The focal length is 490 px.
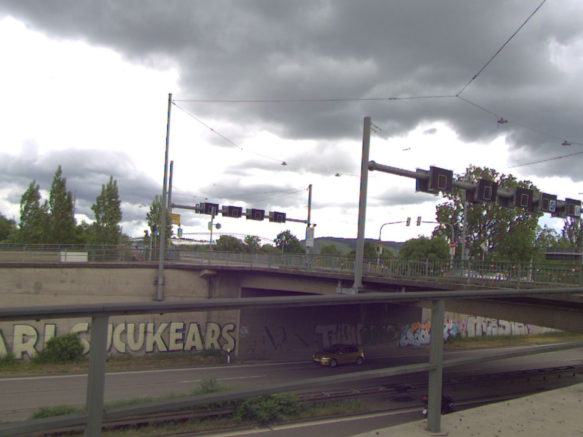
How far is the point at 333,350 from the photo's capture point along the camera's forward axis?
36.8m

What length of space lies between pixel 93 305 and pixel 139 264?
4.13 metres

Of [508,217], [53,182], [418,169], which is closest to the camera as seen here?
[418,169]

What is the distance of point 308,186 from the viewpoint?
65125 millimetres

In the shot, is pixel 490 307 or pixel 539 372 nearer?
pixel 490 307

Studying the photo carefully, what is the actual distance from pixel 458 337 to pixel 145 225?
34.3 metres

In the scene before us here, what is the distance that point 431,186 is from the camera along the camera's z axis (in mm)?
29671

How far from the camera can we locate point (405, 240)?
7657cm

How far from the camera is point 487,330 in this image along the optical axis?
5878 centimetres

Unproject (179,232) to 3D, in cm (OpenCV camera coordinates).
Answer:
(-1245, 143, 5404)

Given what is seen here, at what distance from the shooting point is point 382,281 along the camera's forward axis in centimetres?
2564

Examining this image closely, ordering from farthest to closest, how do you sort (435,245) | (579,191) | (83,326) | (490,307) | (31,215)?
(435,245) > (31,215) > (83,326) > (490,307) > (579,191)

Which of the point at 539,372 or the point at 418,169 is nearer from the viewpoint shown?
the point at 418,169

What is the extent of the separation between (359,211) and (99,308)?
60.9 ft

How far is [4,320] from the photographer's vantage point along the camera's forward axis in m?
28.6

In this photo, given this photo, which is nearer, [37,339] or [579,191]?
[579,191]

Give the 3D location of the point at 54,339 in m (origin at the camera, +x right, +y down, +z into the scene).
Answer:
(-14.90, 7.29, 29.55)

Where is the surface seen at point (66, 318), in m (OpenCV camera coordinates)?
(-14.67, 6.26, 30.64)

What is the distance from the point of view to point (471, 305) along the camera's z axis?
22.1 m

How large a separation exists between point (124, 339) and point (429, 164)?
2235cm

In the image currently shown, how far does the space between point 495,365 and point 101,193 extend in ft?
118

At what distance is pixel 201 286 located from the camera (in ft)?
119

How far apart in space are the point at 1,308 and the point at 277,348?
20.6m
